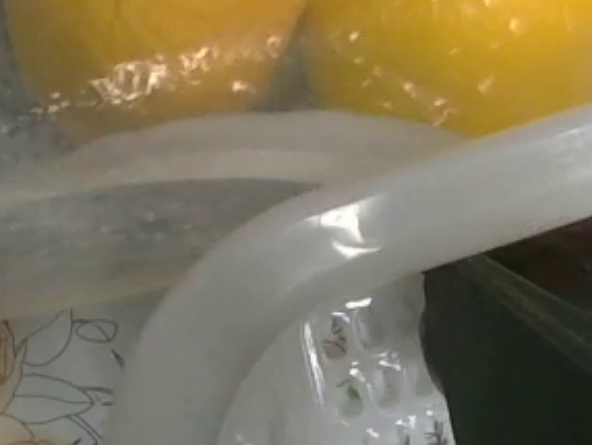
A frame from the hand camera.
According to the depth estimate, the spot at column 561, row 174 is 4.4 inches from the camera.
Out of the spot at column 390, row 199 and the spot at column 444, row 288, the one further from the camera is the spot at column 444, row 288.
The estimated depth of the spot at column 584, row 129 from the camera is 4.4 inches.
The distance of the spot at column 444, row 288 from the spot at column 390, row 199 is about 1.5 inches.
